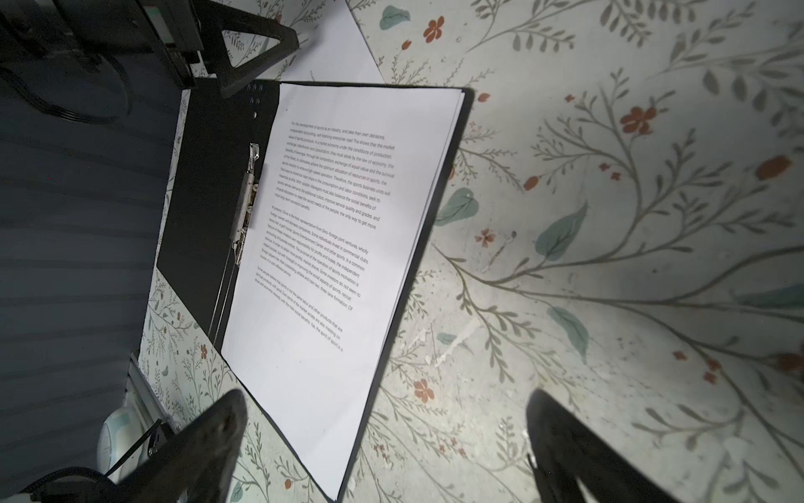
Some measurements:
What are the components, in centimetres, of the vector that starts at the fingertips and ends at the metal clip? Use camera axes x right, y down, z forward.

-14.6, -10.8, 20.6

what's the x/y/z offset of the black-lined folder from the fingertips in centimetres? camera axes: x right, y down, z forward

-6.8, -11.8, 17.2

